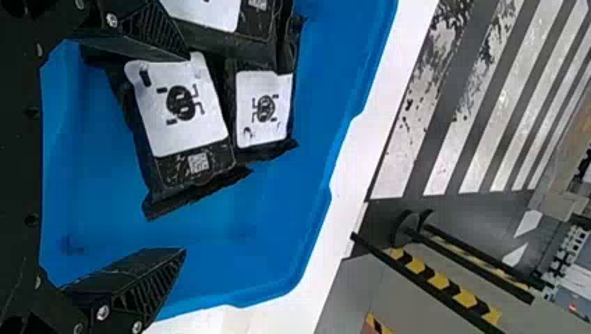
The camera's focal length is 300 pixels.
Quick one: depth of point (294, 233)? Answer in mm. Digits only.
318
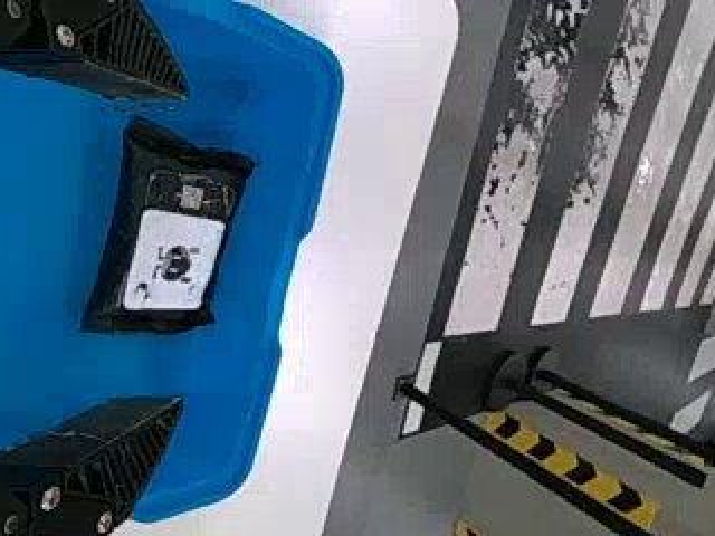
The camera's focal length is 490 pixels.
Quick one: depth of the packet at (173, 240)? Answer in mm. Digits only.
314
